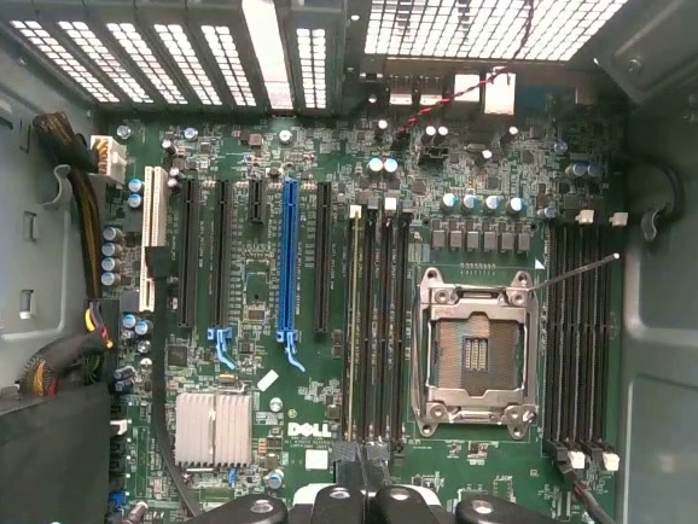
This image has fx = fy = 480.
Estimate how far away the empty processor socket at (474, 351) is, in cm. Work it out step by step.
True span ≈ 8.3 cm
Endpoints: (473, 422), (475, 286)
Span in pixels = √((475 - 473)² + (422 - 286)²) = 136 px
Depth = focal length × true span / span in pixels = 480 × 8.3 / 136 = 29.3 cm
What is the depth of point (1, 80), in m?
0.210
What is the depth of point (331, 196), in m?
0.288
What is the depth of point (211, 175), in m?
0.294
